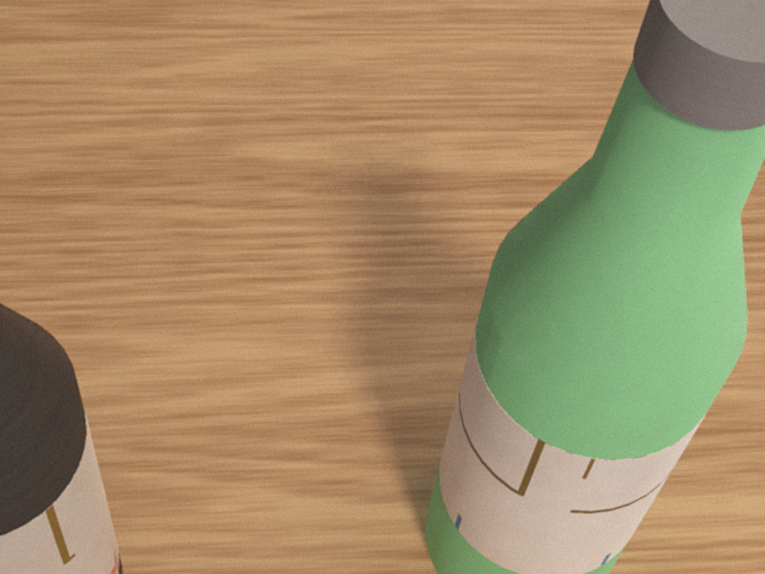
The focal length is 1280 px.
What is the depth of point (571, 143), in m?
0.50
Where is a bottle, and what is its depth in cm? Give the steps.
Pixel: (610, 312)
Endpoints: (493, 258), (746, 324)
Size in pixels = √((746 − 493)² + (324 − 258)²) = 261 px
Physical size ≈ 5.8 cm
Depth = focal length × physical size ÷ size in pixels = 1280 × 5.8 ÷ 261 = 28.4 cm
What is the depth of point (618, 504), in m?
0.32
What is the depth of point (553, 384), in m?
0.28
